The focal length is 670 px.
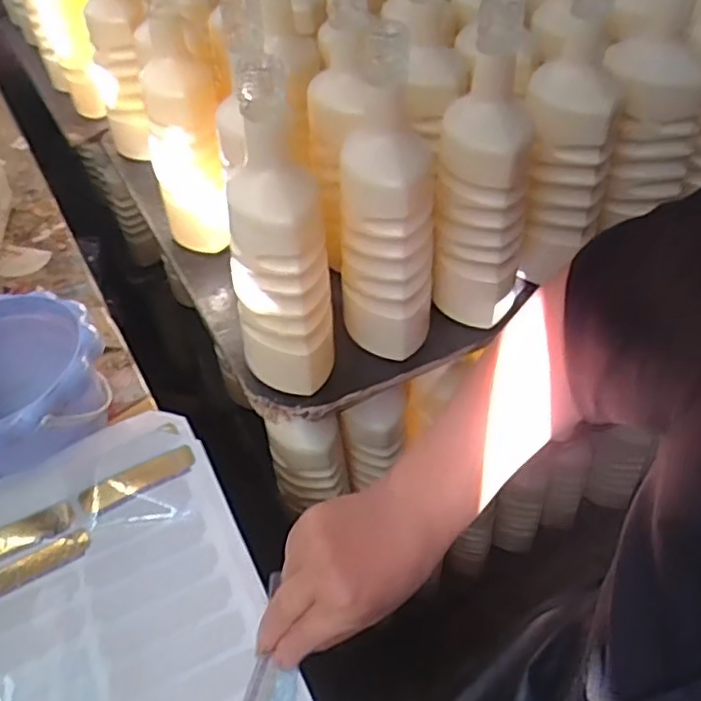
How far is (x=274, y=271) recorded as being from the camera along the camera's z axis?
0.471 m

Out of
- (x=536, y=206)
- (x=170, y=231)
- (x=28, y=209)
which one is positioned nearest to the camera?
(x=536, y=206)

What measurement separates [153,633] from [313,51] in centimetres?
53.0

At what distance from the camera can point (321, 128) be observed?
0.584 meters

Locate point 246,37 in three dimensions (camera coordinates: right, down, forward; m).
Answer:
(-0.079, -0.234, 0.512)

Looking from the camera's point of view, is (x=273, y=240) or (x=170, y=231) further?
(x=170, y=231)

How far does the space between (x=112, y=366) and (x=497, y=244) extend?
1.211 feet

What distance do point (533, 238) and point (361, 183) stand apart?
0.666ft

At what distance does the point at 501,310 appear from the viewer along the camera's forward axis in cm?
58.7

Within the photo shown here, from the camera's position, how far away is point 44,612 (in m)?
0.466

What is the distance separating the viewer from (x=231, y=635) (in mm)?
437

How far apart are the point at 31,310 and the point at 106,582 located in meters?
0.231

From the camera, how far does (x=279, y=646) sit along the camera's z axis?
408mm

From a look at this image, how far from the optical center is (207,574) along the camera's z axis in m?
0.473

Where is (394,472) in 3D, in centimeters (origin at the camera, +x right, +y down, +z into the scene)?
(2.9, 8.2, 45.0)

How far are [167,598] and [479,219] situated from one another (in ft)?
1.195

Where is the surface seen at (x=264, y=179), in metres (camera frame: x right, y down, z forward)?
(-0.057, -0.113, 0.447)

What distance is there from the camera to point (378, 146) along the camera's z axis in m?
0.464

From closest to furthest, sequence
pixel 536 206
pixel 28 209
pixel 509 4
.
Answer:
pixel 509 4
pixel 536 206
pixel 28 209

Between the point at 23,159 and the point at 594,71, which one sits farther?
the point at 23,159

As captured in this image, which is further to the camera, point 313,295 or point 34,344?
point 34,344

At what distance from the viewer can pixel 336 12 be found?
0.531m

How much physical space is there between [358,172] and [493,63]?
11.7cm
